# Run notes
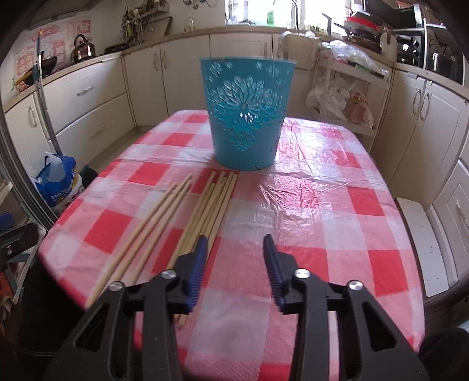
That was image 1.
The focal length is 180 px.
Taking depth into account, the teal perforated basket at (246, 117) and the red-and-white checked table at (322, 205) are 148 mm apart.
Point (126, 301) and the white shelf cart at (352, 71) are 931 mm apart.
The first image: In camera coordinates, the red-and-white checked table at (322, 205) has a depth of 216 mm.
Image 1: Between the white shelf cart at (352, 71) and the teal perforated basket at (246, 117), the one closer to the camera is the teal perforated basket.
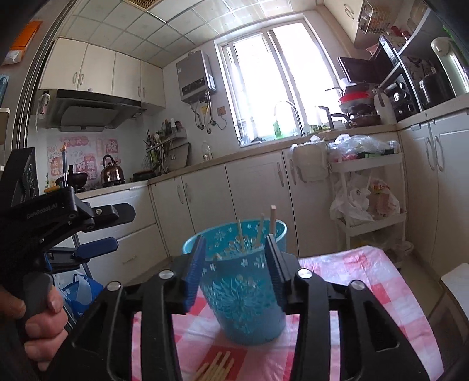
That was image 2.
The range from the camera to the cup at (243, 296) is 171 mm.
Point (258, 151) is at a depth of 1059 mm.
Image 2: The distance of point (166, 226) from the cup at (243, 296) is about 1442 mm.
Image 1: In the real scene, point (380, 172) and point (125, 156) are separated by 1201 mm, point to point.
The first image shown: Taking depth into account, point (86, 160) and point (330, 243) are 1420 mm apart.
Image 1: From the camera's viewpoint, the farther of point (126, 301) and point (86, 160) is point (86, 160).
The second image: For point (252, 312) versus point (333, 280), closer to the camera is point (252, 312).
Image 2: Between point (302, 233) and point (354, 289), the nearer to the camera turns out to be point (354, 289).
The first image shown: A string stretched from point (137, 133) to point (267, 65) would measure 1571 mm.
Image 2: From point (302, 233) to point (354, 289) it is 1058 mm.
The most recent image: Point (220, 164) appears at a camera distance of 1170 mm.
